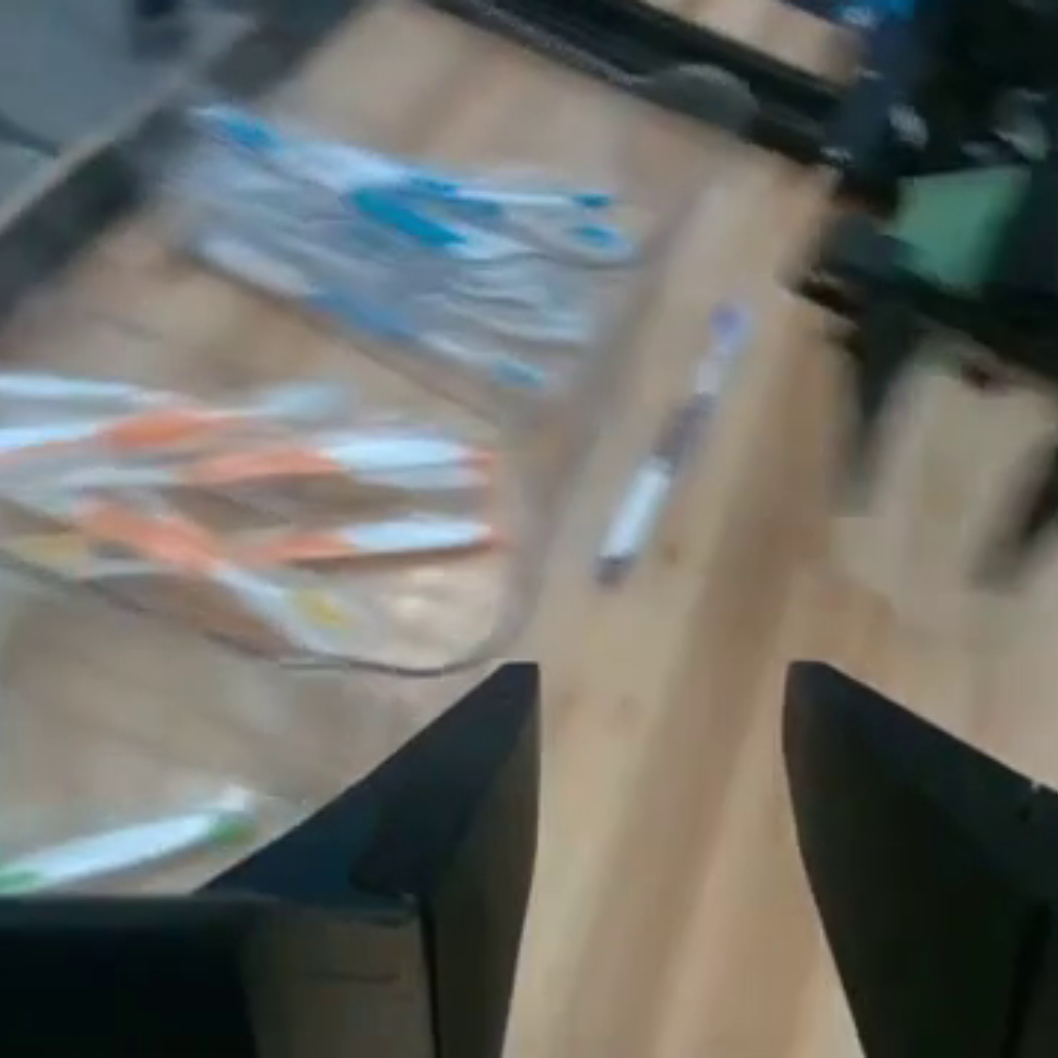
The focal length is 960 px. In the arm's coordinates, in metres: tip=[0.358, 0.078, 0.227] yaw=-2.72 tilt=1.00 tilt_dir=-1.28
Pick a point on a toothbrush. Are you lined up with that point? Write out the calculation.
Toothbrush: at (104, 853)
Spot straight below the gripper: (475, 1036)
Offset right in the image: about -0.120 m
Offset up in the image: about 0.044 m
Image right, in the arm's axes = (cos(yaw), sin(yaw)) = (cos(-2.72), sin(-2.72)) = (-0.912, -0.409)
Image up, in the arm's axes = (-sin(yaw), cos(yaw)) = (0.409, -0.912)
Move = offset right * image right + offset up * image up = -0.120 * (-0.912, -0.409) + 0.044 * (0.409, -0.912) = (0.127, 0.009) m
Goal = tip + move = (0.358, 0.078) + (0.127, 0.009) = (0.485, 0.087) m
Distance to move = sqrt(0.127^2 + 0.009^2) = 0.127 m
Lined up (within 0.02 m)? 0.127 >= 0.02, so no
